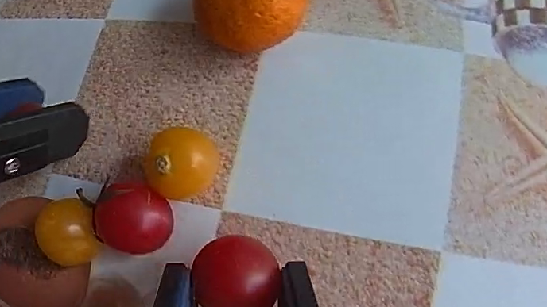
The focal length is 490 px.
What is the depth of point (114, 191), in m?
0.138
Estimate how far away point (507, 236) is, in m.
0.121
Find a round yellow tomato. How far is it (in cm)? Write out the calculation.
Location: (180, 164)
Edge pixels: (166, 198), (196, 129)
Span in pixels = √((196 - 166)² + (198 - 129)²) = 75 px
Physical span ≈ 2.1 cm
Depth = focal length × physical span / span in pixels = 490 × 2.1 / 75 = 13.7 cm
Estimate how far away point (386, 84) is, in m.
0.144
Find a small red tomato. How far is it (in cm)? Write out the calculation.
Location: (131, 215)
Edge pixels: (93, 218), (173, 218)
Span in pixels = 173 - 93 = 80 px
Physical span ≈ 2.3 cm
Depth = focal length × physical span / span in pixels = 490 × 2.3 / 80 = 14.1 cm
